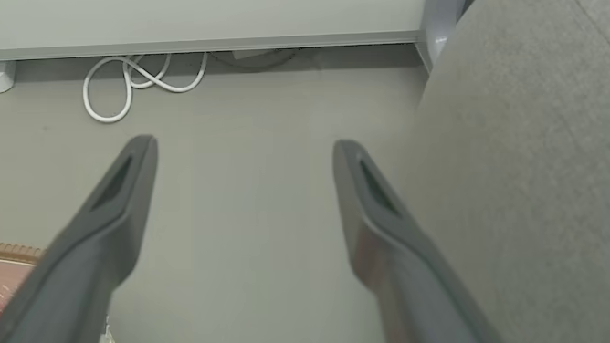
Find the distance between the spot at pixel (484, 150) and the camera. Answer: 255 mm
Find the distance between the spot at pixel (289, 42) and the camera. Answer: 639 mm
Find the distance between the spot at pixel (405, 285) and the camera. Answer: 74 mm
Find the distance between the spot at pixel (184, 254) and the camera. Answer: 507 mm
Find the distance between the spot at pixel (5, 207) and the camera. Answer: 535 mm
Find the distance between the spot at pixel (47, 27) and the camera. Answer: 591 mm
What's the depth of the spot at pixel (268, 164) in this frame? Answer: 591 mm
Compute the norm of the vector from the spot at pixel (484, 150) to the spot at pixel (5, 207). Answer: 559 mm
